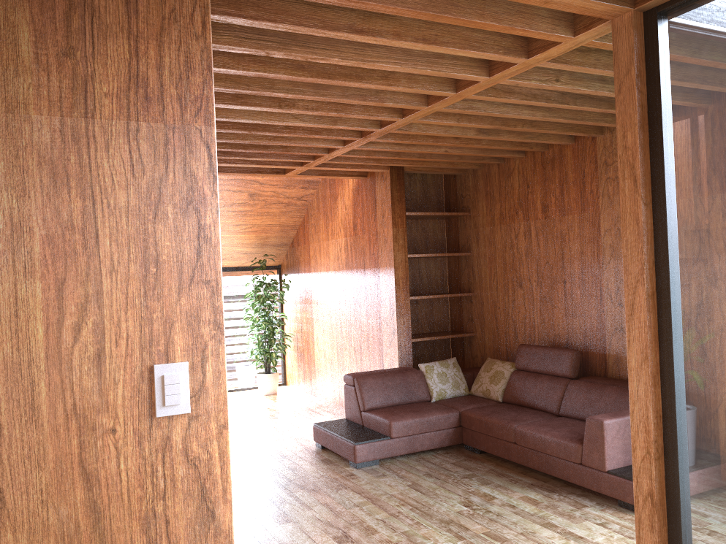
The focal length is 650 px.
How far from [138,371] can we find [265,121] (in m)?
2.51

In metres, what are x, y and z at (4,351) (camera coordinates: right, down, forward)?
(-0.78, 0.17, 1.42)

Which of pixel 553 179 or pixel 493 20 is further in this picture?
pixel 553 179

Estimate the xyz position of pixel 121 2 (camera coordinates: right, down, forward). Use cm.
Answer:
(-58, -64, 155)

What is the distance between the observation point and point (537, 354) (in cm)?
500

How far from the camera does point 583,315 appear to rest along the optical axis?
4.85 meters

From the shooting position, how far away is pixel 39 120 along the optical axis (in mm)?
1468

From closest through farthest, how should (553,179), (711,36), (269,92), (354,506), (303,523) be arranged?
(711,36) < (269,92) < (303,523) < (354,506) < (553,179)

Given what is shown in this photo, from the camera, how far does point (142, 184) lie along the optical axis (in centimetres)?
156

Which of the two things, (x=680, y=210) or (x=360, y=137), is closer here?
(x=680, y=210)

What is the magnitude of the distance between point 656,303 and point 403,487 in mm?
2311

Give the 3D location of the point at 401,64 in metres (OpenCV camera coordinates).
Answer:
(0.17, -0.93, 2.91)

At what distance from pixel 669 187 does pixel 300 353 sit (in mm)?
5991

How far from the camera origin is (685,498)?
2.34m

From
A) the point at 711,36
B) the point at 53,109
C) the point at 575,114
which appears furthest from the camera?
the point at 575,114

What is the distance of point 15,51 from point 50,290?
0.54 m

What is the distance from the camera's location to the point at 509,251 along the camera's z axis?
220 inches

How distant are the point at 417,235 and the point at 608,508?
10.8ft

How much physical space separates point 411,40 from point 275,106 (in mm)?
1136

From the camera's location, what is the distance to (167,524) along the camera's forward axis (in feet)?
5.14

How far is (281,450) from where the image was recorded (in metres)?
5.19

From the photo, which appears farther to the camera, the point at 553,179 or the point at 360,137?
the point at 553,179

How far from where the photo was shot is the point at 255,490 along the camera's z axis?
4.23 meters
